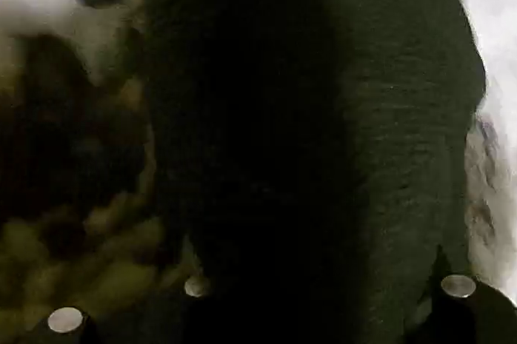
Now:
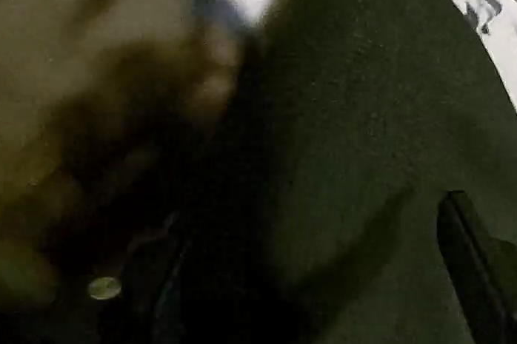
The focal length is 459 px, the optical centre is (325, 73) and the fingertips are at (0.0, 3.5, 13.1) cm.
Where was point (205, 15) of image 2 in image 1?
[36, 53]
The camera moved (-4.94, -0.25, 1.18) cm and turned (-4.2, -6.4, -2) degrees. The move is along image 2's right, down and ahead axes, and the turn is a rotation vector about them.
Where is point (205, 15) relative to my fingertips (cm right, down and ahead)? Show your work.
Same point in image 1: (36, 53)
Lens distortion: too large to triangulate
Depth by eye ~ 13.8 cm
Right of the camera = (x - centre x) * depth / focal length = (205 - 325) * 13.8 / 459 = -3.6 cm
Down from the camera = (y - centre y) * depth / focal length = (15 - 73) * 13.8 / 459 = -1.7 cm
From the fingertips = (right, down, depth) - fingertips = (-3.6, -1.7, 13.8) - (0.0, 3.5, 13.1) = (-3.6, -5.2, 0.7) cm
Would the fingertips close on that exact spot? no
